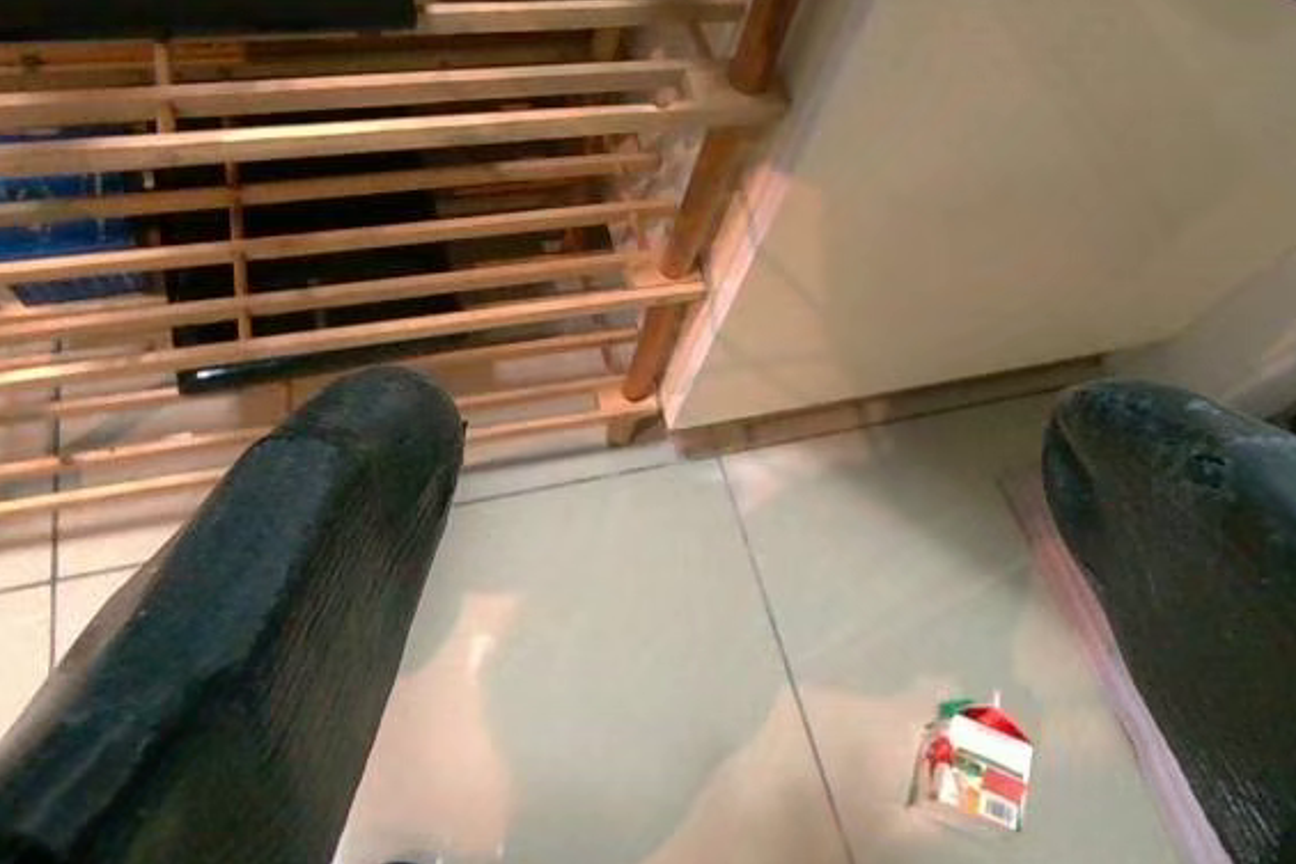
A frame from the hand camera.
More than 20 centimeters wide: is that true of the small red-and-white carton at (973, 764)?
no
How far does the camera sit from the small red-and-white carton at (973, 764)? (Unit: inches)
about 30.6 inches
